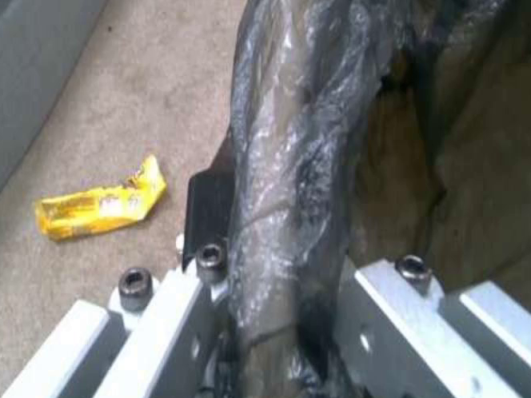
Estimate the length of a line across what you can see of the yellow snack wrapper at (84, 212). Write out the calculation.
Physical size: about 19.0 cm
Edges: (39, 230), (165, 180)
Size in pixels = sqrt((165 - 39)^2 + (230 - 180)^2) = 136 px
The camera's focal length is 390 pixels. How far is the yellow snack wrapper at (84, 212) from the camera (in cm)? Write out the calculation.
Depth = focal length * physical size / size in pixels = 390 * 19.0 / 136 = 54.5 cm
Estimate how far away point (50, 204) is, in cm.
55.9
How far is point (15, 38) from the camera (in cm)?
63.4
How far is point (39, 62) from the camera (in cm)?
69.8
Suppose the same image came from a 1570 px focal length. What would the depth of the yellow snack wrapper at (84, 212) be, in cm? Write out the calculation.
Depth = focal length * physical size / size in pixels = 1570 * 19.0 / 136 = 219.3 cm
